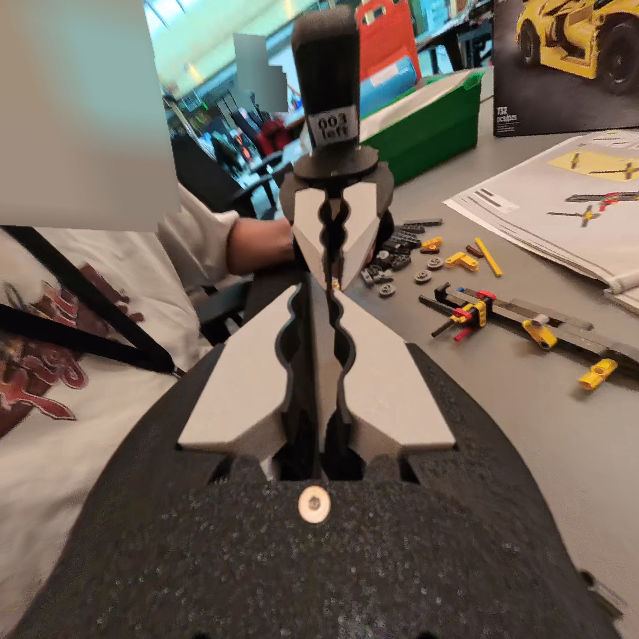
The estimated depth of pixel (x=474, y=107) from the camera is 44.6 cm.
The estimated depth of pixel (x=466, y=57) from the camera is 288.1 cm.
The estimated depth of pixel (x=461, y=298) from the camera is 25.3 cm.
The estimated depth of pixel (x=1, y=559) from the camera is 14.8 cm.
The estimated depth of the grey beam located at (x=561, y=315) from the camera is 20.0 cm.
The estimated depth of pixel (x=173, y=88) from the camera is 469.2 cm.
